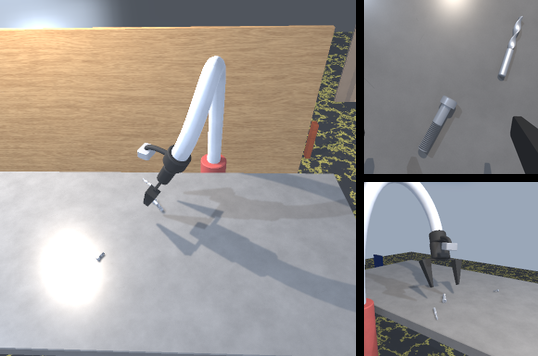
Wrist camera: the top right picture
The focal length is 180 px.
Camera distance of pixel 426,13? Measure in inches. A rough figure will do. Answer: The camera is 7 inches from pixel 426,13.
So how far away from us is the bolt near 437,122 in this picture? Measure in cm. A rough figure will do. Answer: I'd say 17 centimeters.
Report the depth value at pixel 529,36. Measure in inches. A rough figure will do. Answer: Around 8 inches.
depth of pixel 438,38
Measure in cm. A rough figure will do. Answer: The camera is 19 centimeters from pixel 438,38.
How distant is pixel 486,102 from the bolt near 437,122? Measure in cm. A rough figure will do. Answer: The distance is about 5 centimeters.
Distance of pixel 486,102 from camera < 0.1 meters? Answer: No
